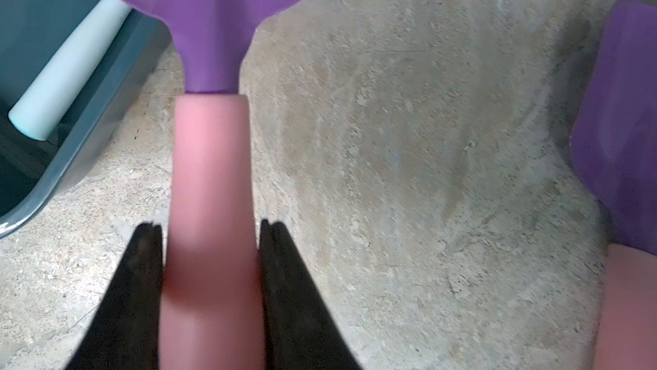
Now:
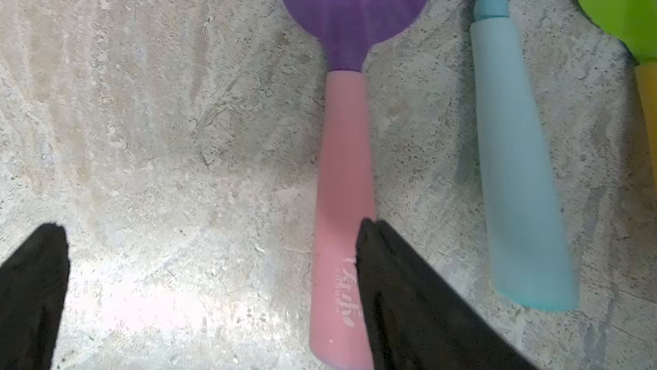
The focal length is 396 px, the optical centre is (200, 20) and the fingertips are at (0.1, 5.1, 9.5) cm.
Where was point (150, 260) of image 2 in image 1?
[380, 368]
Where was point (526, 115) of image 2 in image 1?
out of view
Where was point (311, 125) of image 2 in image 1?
[579, 289]
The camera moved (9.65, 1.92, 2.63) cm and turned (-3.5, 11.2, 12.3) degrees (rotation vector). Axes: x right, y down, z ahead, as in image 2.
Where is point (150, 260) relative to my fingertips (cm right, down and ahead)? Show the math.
Match in image 1: (380, 368)
Lens distortion: small
Without the rotation = (380, 368) rotated by (3.5, -11.2, -12.3) degrees = (346, 271)
Parallax in x = 346 - 150 = 196 px
Pixels from centre = 346 - 200 = 146 px
Depth = (focal length × move right - pixels from centre × move ahead) / parallax = (396 × 9.65 - 146 × 2.63) / 196 = (3821.4 - 383.98) / 196 = 3437.42 / 196 = 17.5 cm
Right of the camera ≈ -2.3 cm
Down from the camera ≈ 9.9 cm
Offset = (right, down, depth) - fingertips = (-2.3, 9.9, 17.5) - (0.1, 5.1, 9.5) = (-2.4, 4.8, 8.0) cm
Is that point where the fingertips would close? no
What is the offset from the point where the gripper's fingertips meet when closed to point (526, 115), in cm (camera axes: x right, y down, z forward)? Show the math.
Match in image 1: out of view, so can't triangulate
Depth by eye ≈ 16.1 cm
Right of the camera ≈ 13.3 cm
Down from the camera ≈ 3.6 cm
Offset = (right, down, depth) - fingertips = (13.3, 3.6, 16.1) - (0.1, 5.1, 9.5) = (13.2, -1.5, 6.6) cm
Is that point where the fingertips would close? no
